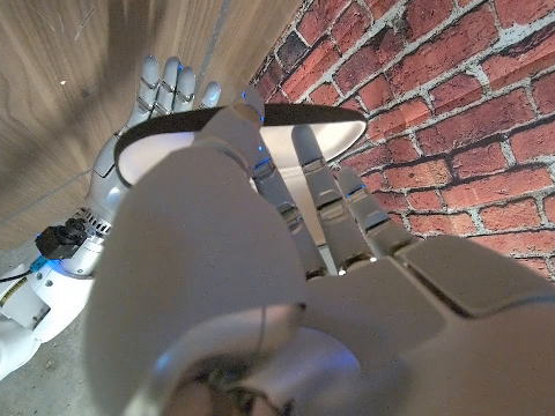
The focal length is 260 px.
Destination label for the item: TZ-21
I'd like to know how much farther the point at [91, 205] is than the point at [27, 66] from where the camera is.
2.2 inches
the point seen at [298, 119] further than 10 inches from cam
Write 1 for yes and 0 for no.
0
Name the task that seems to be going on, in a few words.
Holding or handling a white, dark-edged object.
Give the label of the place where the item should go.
TZ-21
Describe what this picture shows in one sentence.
A pale robotic hand seen up close holds a white object with a dark textured edge, with a second robotic hand beside it, near a wood-look surface and a red brick-patterned surface.
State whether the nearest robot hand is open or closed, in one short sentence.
The hand is partly closed around an object.
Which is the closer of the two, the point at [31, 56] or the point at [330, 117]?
The point at [330, 117]
